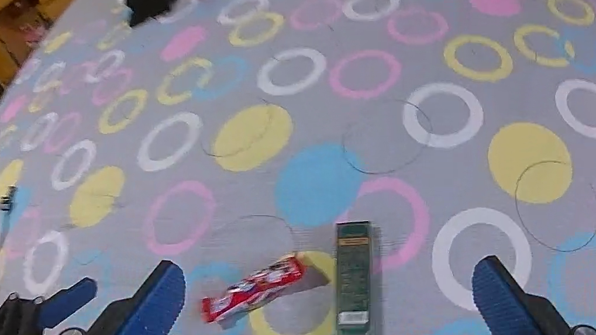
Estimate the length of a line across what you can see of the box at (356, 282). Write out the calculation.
True size ≈ 3.4 cm
Edge pixels: (336, 282), (372, 282)
Size in pixels = 372 - 336 = 36 px
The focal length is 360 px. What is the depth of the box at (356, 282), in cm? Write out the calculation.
Distance = focal length × true size / size in pixels = 360 × 3.4 / 36 = 34.0 cm
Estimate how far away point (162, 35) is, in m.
0.699
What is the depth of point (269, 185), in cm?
41.9
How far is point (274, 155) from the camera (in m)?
0.444
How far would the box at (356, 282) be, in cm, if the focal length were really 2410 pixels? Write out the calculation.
Distance = focal length × true size / size in pixels = 2410 × 3.4 / 36 = 227.6 cm
